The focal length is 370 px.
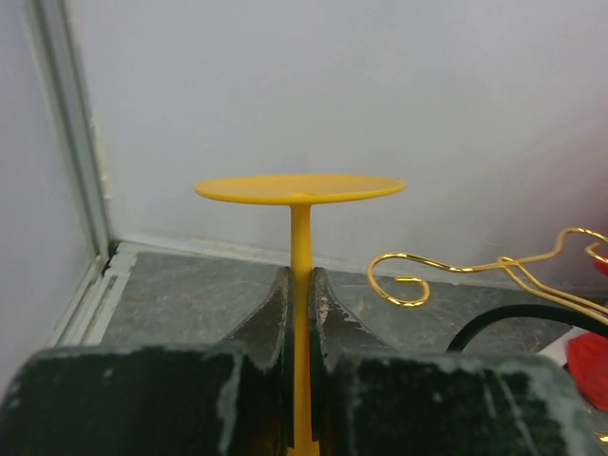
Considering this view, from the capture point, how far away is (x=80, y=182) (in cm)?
48.9

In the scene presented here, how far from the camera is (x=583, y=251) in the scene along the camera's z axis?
0.605 meters

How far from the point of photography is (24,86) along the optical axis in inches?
14.69

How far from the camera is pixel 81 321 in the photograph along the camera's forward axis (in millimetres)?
473

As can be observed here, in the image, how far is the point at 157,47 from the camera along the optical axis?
41.1cm

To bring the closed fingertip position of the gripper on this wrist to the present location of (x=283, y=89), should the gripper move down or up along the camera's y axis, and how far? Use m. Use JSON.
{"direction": "up", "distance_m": 0.182}

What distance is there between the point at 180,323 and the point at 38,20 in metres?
0.366

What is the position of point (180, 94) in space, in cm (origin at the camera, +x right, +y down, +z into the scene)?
(-15.7, -16.0, 44.5)

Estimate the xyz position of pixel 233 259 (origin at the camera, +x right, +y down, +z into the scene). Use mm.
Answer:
(-120, 51, 584)

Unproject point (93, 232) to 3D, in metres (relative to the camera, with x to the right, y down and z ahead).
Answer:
(-0.321, 0.007, 0.546)

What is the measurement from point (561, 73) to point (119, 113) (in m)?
0.533

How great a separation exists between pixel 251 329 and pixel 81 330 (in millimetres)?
476

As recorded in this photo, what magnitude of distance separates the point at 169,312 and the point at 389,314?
0.312 metres

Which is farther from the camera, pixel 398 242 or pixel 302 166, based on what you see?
pixel 398 242

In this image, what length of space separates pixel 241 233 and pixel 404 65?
32.9 centimetres

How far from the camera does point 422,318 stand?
0.561 meters

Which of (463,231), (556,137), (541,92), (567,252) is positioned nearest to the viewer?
(541,92)

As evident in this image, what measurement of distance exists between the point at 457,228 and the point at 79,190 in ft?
1.779

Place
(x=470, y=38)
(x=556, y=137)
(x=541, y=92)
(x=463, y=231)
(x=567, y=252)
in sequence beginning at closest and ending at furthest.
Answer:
(x=470, y=38) < (x=541, y=92) < (x=556, y=137) < (x=463, y=231) < (x=567, y=252)

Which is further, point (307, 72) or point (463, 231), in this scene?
point (463, 231)

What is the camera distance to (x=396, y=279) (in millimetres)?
592

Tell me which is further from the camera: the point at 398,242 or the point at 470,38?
the point at 398,242

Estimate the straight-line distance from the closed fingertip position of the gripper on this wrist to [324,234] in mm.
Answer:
425

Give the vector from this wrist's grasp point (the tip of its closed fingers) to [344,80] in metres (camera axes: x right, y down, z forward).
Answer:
(0.043, -0.190, 0.281)

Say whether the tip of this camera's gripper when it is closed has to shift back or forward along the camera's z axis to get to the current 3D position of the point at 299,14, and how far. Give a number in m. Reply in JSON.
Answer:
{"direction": "forward", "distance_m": 0.240}

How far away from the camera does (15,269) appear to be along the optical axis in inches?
15.37

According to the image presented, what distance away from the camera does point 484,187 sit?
0.519 m
